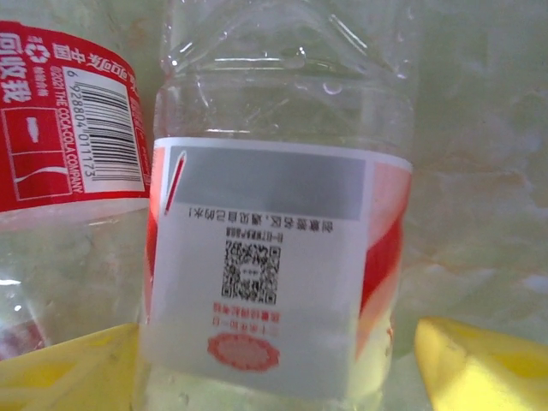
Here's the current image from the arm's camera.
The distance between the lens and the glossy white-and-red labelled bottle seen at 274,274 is 6 centimeters.
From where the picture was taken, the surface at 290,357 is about 6 centimeters away.
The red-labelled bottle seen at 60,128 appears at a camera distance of 8 centimeters.
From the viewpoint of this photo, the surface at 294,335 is 6 centimeters away.
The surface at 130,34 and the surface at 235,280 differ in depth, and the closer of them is the surface at 235,280.
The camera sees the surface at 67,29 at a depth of 9 centimeters.
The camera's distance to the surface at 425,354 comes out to 9 centimeters.
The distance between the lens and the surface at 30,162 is 8 centimeters.
